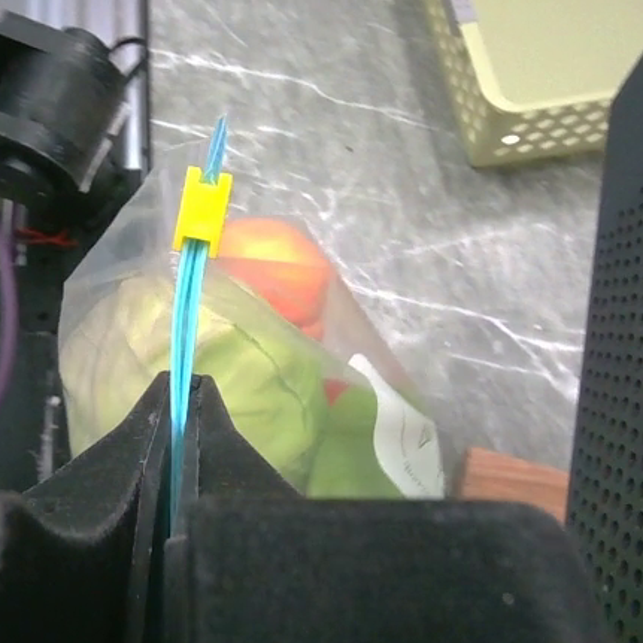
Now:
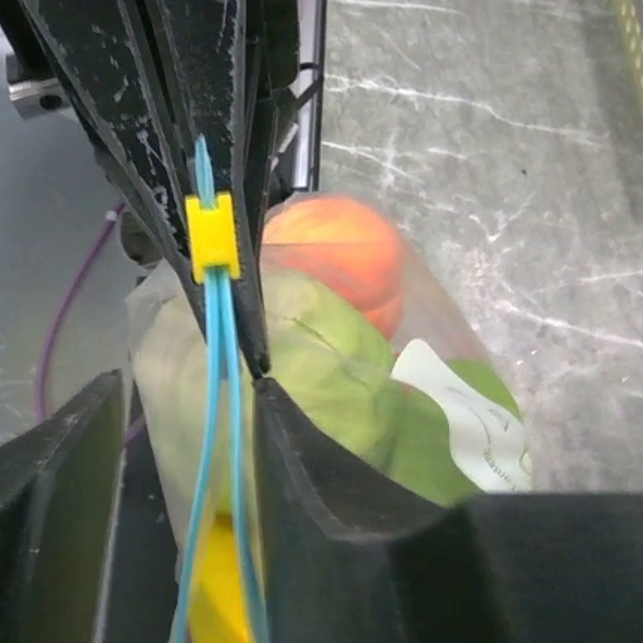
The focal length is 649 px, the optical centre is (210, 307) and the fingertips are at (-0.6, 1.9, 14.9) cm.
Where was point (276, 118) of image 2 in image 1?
[103, 96]
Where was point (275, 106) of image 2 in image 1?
[101, 84]
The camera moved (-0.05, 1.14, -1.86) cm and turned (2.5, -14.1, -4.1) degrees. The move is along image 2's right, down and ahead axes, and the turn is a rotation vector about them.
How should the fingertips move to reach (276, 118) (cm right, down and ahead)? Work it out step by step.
Match in image 1: (103, 96)
Lens distortion: small
Corrected for the turn = (103, 96) rotated by (-2.5, 14.1, 4.1) degrees = (278, 127)
Shift in y = 127 - 118 = 9 px, too small to triangulate
Depth ~ 18.2 cm
Right of the camera = (x - centre x) * depth / focal length = (276 - 210) * 18.2 / 649 = 1.9 cm
Down from the camera = (y - centre y) * depth / focal length = (118 - 307) * 18.2 / 649 = -5.3 cm
From the fingertips = (right, down, depth) - fingertips = (1.9, -5.3, 18.2) - (-0.6, 1.9, 14.9) = (2.5, -7.2, 3.3) cm
Is that point where the fingertips would close? no
